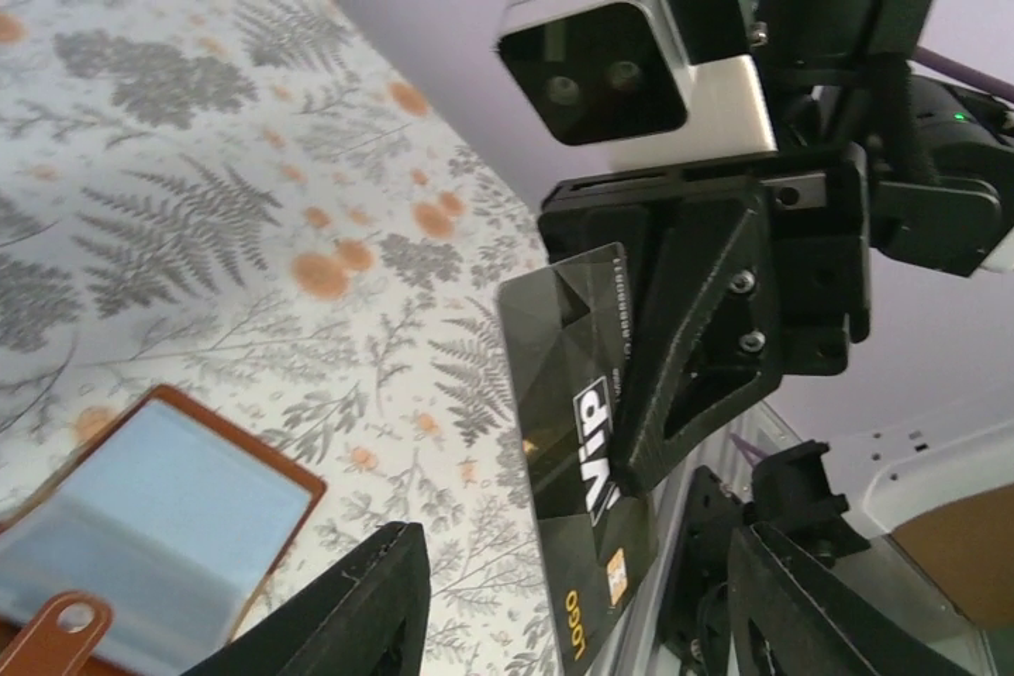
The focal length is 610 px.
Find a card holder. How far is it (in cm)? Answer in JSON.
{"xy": [158, 527], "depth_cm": 28.1}
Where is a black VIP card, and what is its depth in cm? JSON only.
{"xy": [565, 303], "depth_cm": 12.2}
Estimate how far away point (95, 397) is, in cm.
30.0
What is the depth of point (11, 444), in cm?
26.8
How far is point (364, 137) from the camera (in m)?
0.556
